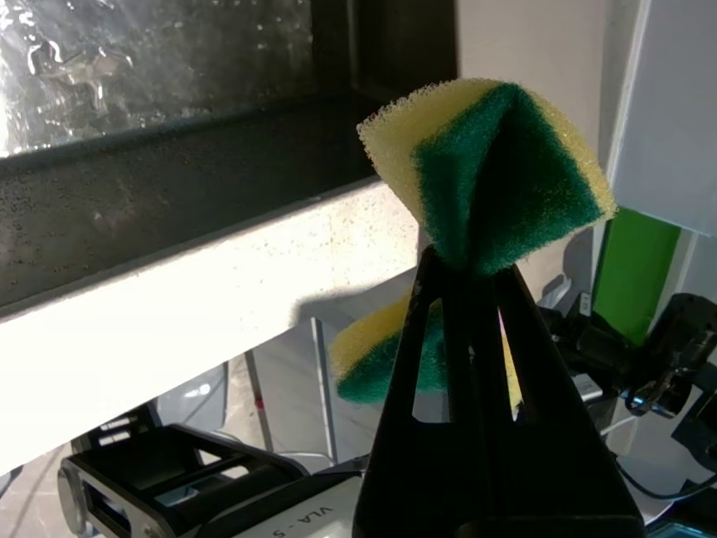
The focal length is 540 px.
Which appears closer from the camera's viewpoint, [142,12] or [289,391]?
[142,12]

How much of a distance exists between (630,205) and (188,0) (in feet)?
1.73

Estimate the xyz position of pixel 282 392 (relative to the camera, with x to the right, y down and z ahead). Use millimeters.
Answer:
(-190, 310, 1364)

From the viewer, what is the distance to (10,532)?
1311mm

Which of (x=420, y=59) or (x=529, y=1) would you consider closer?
(x=529, y=1)

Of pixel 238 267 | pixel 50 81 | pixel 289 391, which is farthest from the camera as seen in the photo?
pixel 289 391

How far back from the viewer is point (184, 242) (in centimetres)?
37.5

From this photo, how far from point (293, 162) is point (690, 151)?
1.398 feet

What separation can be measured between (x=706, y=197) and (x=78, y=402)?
60.8 cm

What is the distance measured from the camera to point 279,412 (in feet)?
4.71

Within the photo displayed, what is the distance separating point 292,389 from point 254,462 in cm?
60.0

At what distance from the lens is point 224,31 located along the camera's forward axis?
1.823 ft

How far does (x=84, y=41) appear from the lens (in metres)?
0.48

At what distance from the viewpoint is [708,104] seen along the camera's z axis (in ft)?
1.72

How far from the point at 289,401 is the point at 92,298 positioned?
3.451 ft

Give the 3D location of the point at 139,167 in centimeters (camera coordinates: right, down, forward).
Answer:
(-18.7, -8.6, 48.5)

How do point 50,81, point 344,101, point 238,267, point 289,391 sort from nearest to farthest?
point 238,267
point 50,81
point 344,101
point 289,391

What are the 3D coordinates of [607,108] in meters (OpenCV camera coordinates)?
(0.277, -0.179, 0.575)

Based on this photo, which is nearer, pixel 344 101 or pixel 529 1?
pixel 529 1

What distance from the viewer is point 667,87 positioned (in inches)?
21.66

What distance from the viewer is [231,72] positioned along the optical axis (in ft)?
1.88

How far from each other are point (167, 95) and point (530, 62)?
34.8 centimetres

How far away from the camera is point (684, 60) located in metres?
0.53
